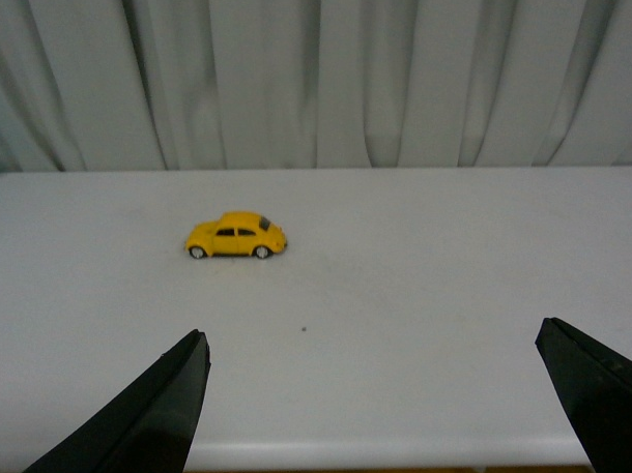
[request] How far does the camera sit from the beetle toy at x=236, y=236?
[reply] Maybe 48.3 centimetres.
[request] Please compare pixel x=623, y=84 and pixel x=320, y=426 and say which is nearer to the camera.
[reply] That would be pixel x=320, y=426.
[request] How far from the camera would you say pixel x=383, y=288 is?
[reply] Close to 48.3 centimetres.
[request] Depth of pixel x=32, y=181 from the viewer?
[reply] About 73.2 centimetres from the camera.
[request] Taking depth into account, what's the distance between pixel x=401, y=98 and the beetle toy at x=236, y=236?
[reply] roughly 33.8 centimetres
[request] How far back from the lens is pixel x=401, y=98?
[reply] That's 62.7 centimetres.
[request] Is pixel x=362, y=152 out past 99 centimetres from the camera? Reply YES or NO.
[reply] NO.
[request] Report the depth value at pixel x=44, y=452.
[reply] About 33.5 centimetres.
